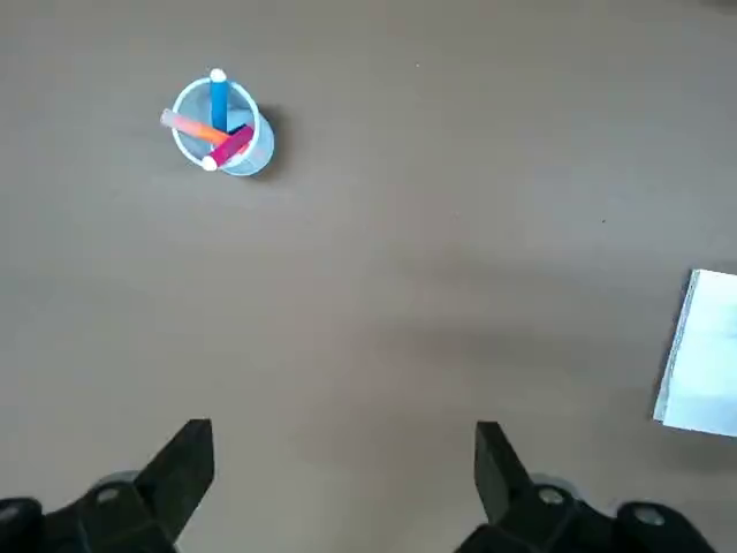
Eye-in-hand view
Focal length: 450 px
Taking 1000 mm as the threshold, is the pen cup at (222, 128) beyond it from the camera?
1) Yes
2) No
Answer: 2)
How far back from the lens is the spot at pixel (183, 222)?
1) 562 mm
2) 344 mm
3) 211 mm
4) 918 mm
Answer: 1)
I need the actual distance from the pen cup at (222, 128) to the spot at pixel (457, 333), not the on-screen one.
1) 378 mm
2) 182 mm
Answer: 1)
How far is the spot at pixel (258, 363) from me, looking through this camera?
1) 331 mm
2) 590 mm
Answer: 2)
